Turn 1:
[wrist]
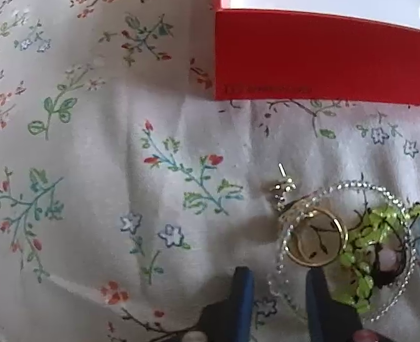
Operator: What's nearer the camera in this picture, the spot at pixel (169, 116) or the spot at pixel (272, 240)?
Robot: the spot at pixel (272, 240)
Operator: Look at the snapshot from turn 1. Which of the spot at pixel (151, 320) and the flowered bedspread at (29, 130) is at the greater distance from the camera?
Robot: the flowered bedspread at (29, 130)
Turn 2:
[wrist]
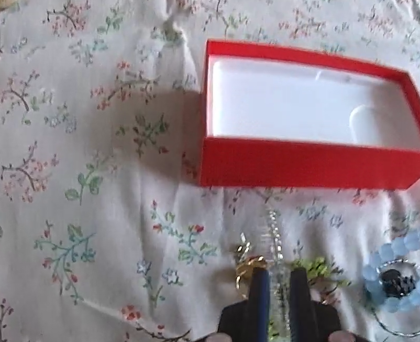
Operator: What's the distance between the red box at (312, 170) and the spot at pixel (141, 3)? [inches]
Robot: 10.2 in
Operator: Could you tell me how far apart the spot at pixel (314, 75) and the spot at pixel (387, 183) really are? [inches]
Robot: 4.2 in
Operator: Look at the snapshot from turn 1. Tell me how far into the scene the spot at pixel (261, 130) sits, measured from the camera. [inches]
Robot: 5.8 in
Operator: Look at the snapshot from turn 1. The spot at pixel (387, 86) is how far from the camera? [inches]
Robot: 5.4 in
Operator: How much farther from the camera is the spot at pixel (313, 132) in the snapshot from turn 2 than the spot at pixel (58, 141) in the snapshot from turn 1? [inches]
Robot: 3.1 in
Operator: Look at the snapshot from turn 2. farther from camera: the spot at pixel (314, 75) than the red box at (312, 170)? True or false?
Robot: true
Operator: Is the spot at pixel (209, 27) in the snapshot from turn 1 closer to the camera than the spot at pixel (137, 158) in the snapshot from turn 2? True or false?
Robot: true
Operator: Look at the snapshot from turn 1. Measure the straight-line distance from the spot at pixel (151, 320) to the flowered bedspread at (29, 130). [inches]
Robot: 4.3 in
